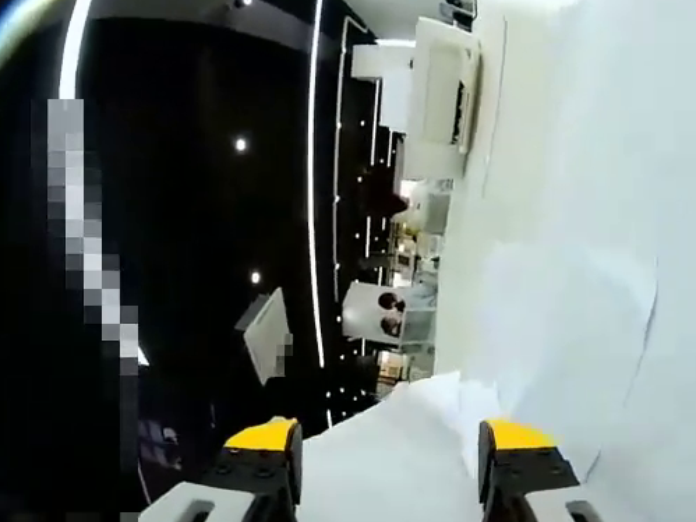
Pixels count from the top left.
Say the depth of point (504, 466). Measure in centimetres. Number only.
6.1

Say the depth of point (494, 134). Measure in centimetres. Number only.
34.5

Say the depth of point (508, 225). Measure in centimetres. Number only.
24.6

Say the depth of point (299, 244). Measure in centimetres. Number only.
437.1

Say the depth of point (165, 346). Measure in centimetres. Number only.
226.4

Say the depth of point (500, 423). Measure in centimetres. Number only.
8.6

